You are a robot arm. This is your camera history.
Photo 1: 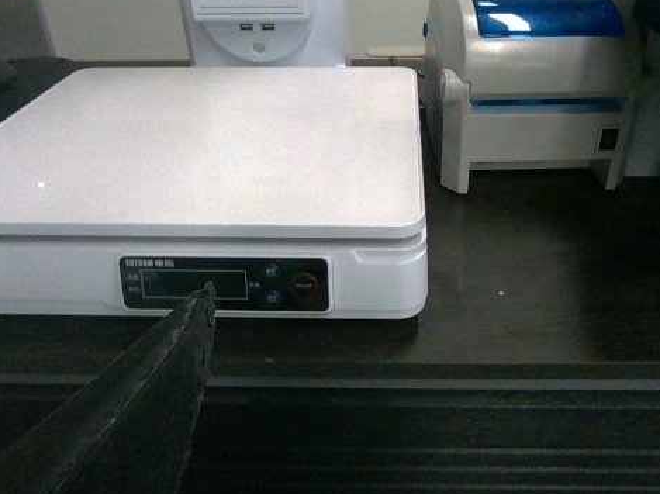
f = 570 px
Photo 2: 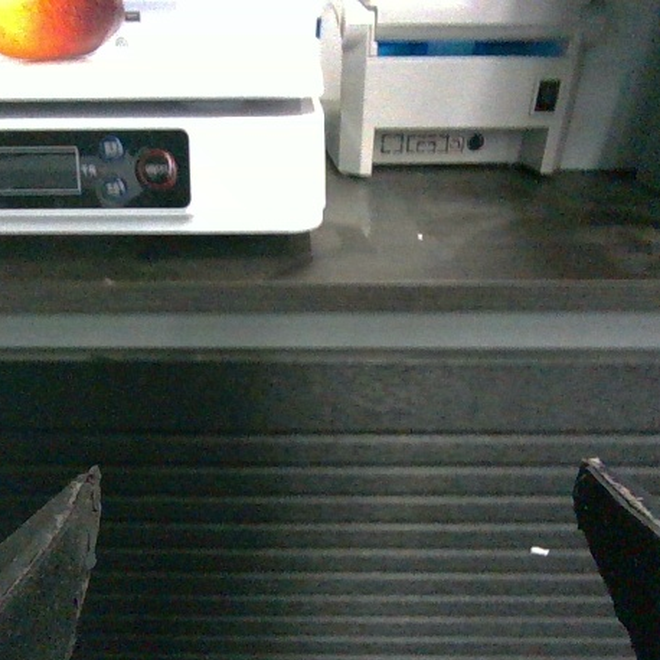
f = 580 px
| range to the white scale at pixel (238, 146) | 272 mm |
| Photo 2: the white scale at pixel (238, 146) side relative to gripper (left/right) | left |
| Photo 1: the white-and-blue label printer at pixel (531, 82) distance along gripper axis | 392 mm |
